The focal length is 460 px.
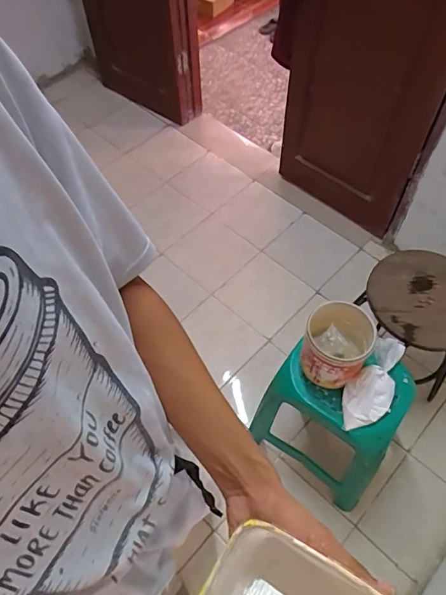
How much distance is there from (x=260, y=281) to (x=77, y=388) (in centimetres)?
159.2

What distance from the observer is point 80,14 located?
2.389 metres

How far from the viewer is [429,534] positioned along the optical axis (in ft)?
4.366

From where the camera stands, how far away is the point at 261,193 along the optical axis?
2.103m

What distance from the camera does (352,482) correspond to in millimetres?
1134

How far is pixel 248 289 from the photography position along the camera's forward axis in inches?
74.20

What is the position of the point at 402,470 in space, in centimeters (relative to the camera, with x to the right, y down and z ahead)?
(56.6, 54.4, 144.1)

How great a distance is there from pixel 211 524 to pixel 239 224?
1.210 meters

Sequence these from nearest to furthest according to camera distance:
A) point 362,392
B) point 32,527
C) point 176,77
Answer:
1. point 32,527
2. point 362,392
3. point 176,77

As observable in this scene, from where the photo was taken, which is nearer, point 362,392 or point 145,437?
point 145,437

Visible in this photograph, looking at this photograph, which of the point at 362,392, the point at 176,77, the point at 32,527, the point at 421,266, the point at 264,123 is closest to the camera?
the point at 32,527

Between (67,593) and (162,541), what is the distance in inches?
6.39

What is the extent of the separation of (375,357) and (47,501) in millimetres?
938

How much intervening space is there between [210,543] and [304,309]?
2.837 ft

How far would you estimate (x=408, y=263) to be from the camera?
1315 millimetres

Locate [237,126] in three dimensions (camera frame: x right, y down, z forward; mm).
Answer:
(81, -972, 2594)

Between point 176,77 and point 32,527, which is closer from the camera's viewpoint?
point 32,527

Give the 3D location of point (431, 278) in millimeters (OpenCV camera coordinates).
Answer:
(590, -55, 1296)

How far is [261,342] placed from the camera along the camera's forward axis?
5.607 ft

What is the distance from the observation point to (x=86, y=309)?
1.109 feet

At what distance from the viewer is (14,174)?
268mm

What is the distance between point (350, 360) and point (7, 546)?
0.794 meters

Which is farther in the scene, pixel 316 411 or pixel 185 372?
pixel 316 411
